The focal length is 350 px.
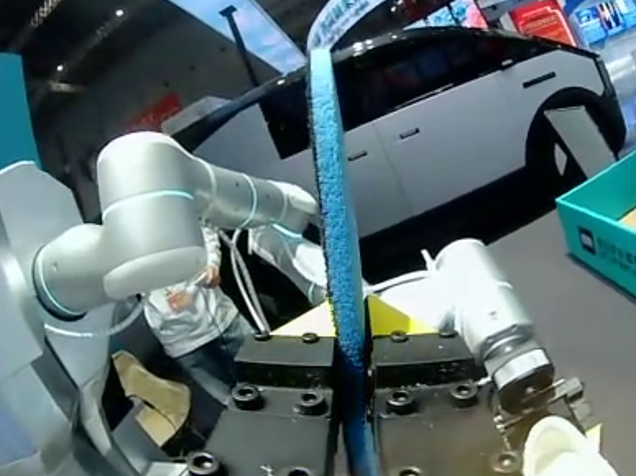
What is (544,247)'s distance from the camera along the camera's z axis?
742mm

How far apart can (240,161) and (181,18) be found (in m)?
4.600

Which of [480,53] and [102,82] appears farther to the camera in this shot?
[102,82]

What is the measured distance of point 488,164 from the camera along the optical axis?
2417mm

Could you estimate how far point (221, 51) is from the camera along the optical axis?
18.556 feet

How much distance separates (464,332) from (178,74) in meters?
6.576

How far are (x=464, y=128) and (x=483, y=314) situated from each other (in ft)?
7.604

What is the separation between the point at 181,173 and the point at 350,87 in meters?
2.364

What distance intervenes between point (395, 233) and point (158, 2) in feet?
18.836

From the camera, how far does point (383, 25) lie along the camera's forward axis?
5438mm

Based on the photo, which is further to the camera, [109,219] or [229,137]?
[229,137]

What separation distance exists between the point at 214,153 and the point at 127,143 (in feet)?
8.386

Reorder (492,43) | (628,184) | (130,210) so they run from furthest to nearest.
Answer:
1. (492,43)
2. (628,184)
3. (130,210)

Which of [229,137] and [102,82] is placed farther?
[102,82]

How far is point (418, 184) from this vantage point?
253.9 cm

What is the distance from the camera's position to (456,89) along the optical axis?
2263 mm

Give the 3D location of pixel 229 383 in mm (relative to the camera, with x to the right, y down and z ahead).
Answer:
(-399, 656, 1426)

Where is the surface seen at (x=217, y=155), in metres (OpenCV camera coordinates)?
(-0.847, -0.666, 2.775)

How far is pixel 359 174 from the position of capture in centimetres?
257.4

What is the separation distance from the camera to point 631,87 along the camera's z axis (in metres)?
3.594

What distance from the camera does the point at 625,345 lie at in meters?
0.350

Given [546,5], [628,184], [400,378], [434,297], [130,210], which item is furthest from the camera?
[546,5]

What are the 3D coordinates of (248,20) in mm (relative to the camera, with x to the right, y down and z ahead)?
(-1398, -3965, 5494)
